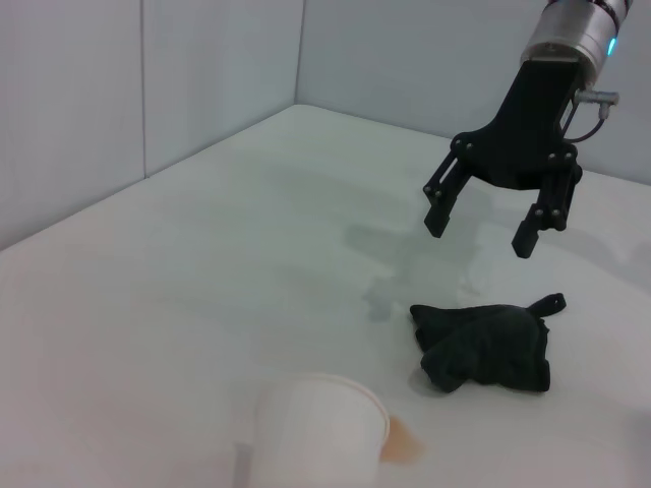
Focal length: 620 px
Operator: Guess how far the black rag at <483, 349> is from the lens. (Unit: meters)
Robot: Depth: 0.442 meters.
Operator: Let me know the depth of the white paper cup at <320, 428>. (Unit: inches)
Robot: I'd say 12.2 inches.
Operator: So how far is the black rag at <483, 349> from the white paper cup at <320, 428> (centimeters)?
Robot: I'd say 17.6 centimeters.
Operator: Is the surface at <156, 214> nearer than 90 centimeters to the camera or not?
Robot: yes
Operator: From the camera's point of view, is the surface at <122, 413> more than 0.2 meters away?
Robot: yes
